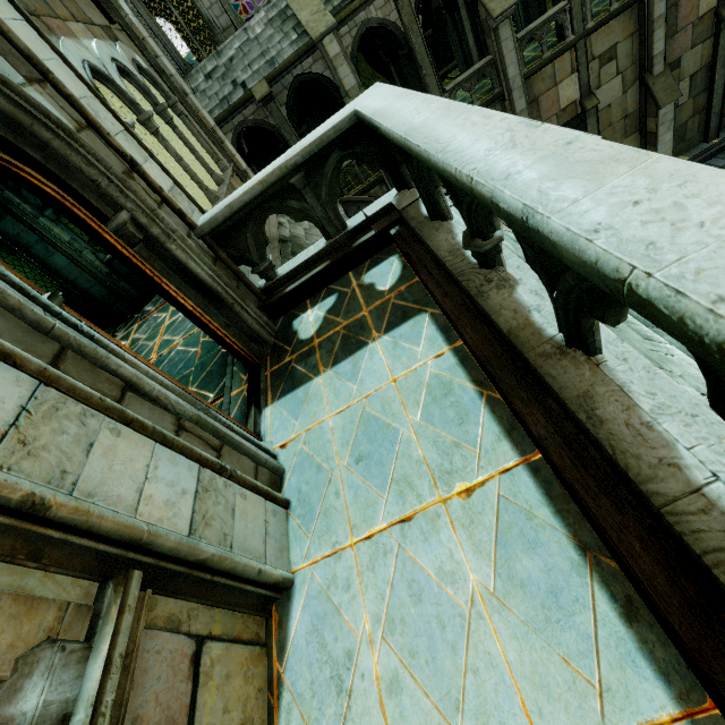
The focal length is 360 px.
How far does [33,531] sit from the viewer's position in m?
1.31

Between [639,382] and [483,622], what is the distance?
4.31 feet

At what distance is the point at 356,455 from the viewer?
2.56m

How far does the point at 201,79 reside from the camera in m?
15.0

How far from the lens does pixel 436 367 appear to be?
267 cm

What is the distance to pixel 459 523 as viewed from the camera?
1938 mm

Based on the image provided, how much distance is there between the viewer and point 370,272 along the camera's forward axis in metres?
3.97

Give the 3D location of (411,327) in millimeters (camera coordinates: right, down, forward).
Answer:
(419, -294, 3080)

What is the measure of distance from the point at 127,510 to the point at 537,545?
1860 millimetres

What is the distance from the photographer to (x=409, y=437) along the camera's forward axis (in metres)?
2.43

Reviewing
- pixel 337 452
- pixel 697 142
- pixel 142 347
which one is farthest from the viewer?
pixel 697 142

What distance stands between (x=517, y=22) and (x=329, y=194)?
67.4 ft

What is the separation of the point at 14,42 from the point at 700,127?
27.1m

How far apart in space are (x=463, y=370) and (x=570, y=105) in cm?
2034

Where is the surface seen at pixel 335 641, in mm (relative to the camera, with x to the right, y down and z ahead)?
(-139, 1462, 1897)

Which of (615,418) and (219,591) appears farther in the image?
(219,591)

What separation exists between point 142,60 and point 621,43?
64.3 ft

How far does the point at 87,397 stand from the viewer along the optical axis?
166 cm

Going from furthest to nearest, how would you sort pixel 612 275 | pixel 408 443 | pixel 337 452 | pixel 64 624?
pixel 337 452, pixel 408 443, pixel 64 624, pixel 612 275

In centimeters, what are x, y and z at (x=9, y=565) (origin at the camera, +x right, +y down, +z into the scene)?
(-123, 71, 127)

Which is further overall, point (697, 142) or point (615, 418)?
point (697, 142)

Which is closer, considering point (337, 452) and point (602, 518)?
point (602, 518)

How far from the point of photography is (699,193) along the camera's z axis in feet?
2.85
